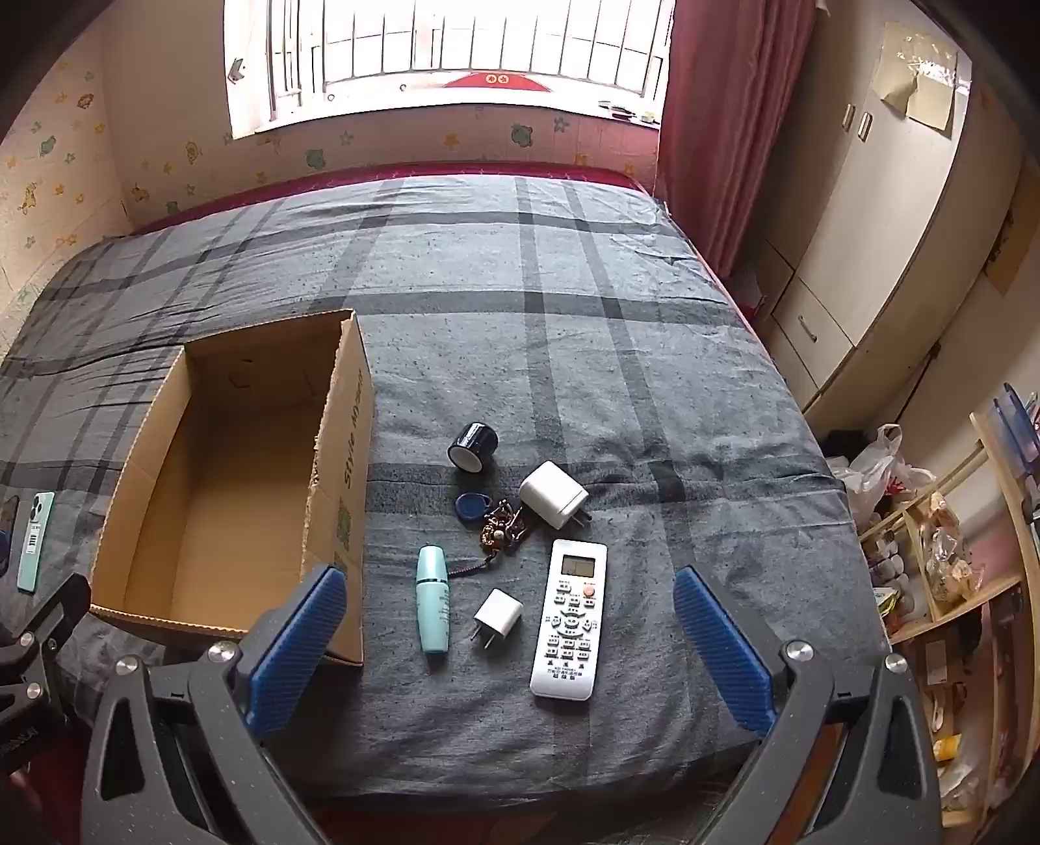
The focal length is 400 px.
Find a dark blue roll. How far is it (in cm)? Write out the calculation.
Location: (473, 447)
Edges: (458, 469), (490, 427)
Apparent size = √((490 − 458)² + (469 − 427)²) = 53 px
Physical size ≈ 4.9 cm
Depth = focal length × physical size ÷ apparent size = 400 × 4.9 ÷ 53 = 37.0 cm
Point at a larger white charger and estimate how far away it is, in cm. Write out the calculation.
Location: (553, 496)
Edges: (529, 474), (586, 522)
Apparent size = √((586 − 529)² + (522 − 474)²) = 75 px
Physical size ≈ 6.9 cm
Depth = focal length × physical size ÷ apparent size = 400 × 6.9 ÷ 75 = 36.8 cm
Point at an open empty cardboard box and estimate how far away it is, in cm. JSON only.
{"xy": [348, 455], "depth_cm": 30.3}
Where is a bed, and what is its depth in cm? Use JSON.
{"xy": [585, 325], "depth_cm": 52.1}
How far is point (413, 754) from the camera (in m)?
0.23
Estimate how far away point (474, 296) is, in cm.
54.6
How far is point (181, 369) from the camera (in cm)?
31.1
